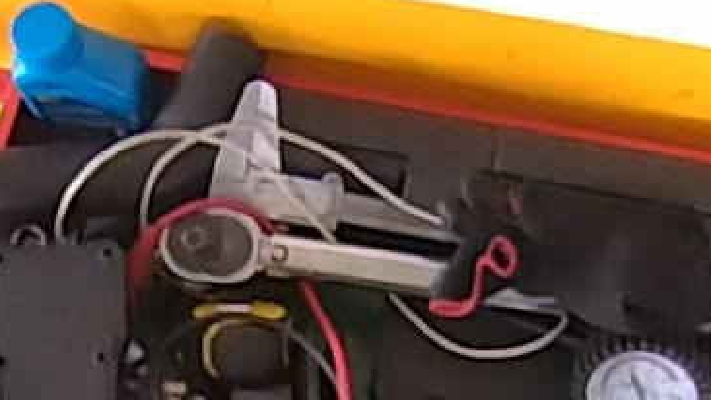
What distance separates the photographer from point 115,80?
0.715m

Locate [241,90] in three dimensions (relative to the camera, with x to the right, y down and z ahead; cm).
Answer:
(-6.9, -6.7, 72.3)

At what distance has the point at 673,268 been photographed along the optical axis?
2.214 feet

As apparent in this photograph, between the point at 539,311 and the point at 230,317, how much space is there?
7.10 inches

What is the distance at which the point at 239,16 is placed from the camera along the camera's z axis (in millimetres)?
721

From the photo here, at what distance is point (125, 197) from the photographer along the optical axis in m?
0.694

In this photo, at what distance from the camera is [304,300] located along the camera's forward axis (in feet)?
2.361

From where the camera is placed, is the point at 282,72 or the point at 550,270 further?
the point at 282,72

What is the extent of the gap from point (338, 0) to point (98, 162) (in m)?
0.176

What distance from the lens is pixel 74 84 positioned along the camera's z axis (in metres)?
0.706

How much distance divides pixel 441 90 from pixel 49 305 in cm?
28.5

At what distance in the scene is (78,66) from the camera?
0.701 metres

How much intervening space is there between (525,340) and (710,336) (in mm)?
108

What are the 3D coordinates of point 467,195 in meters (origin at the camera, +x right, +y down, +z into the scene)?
(0.063, -0.003, 0.701)

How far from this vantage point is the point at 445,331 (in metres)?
0.726

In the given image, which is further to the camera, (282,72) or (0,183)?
(282,72)

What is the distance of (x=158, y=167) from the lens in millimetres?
701

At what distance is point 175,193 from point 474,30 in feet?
0.681

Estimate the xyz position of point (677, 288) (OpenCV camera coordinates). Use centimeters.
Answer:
(17.2, 4.7, 67.3)

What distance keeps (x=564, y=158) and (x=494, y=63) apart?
7.1cm
